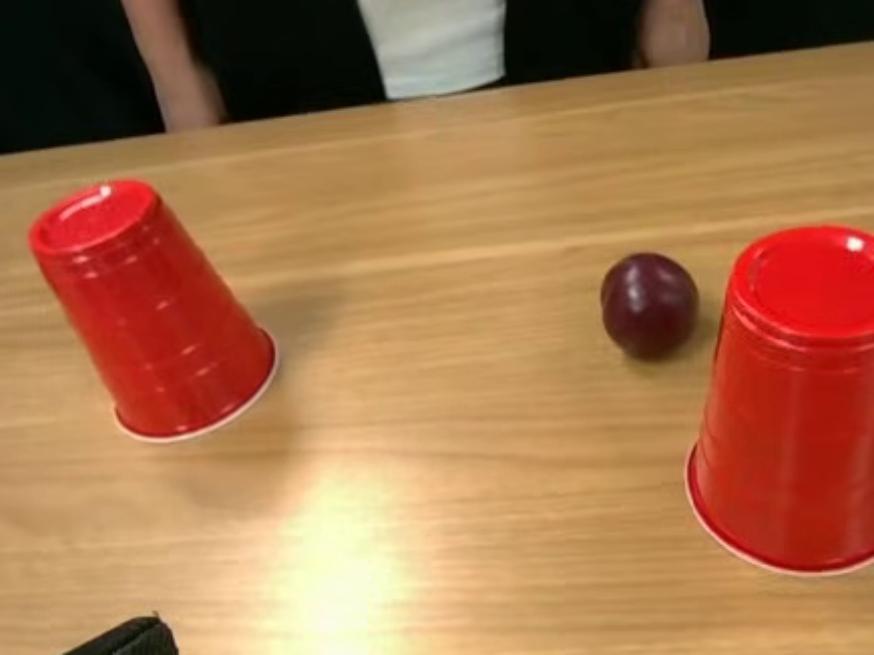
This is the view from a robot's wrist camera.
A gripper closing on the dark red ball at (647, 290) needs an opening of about 48 millimetres.
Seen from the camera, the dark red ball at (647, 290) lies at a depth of 389 millimetres.
